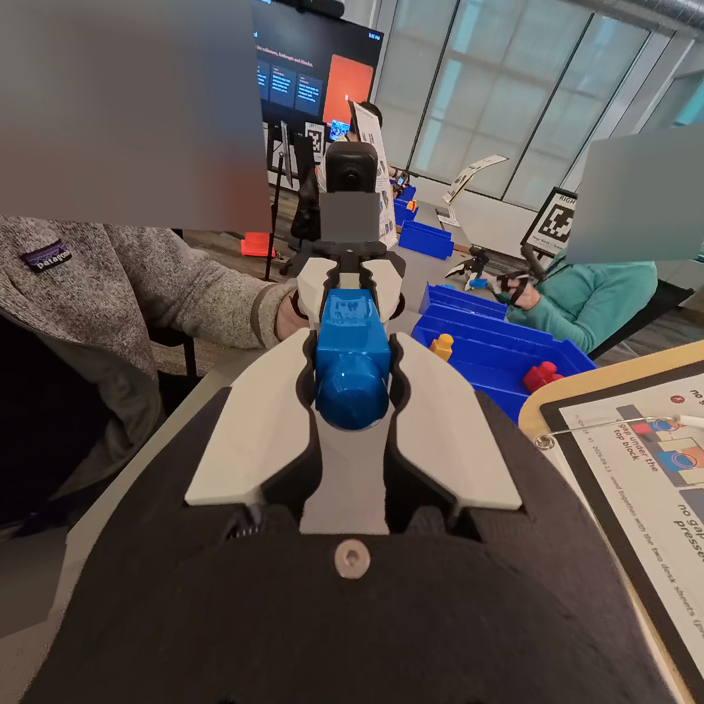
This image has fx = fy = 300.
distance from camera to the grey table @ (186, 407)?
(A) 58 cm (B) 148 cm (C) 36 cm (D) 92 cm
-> C
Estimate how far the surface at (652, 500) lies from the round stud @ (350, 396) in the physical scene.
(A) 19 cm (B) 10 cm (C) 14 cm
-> A
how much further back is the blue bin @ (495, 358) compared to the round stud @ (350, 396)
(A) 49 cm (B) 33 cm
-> A
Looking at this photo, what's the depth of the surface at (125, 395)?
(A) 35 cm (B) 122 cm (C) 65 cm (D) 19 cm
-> A
